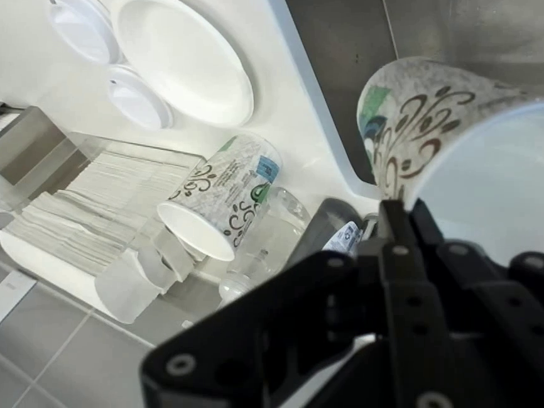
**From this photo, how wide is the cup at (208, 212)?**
72 millimeters.

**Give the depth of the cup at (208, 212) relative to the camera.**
413 millimeters.

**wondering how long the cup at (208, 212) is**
127 millimeters.

